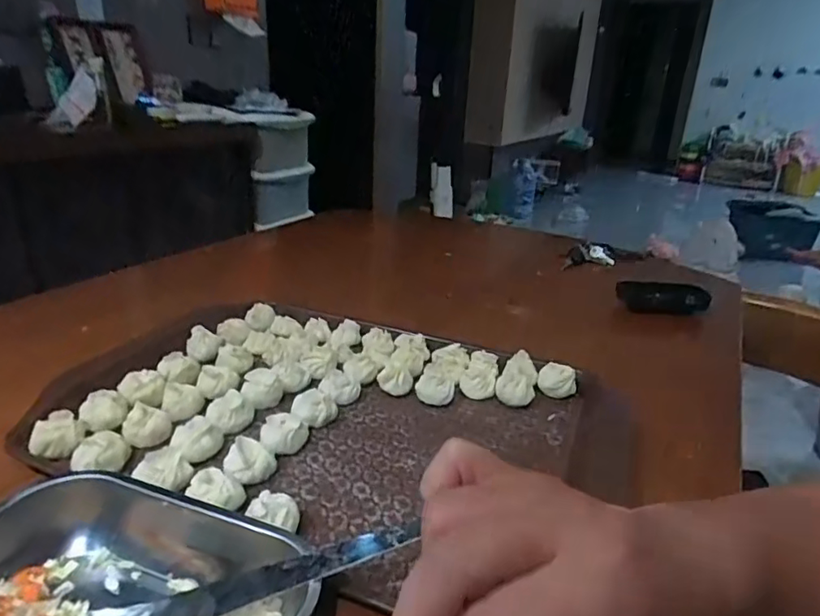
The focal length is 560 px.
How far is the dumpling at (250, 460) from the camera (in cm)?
37.1
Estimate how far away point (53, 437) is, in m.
0.378
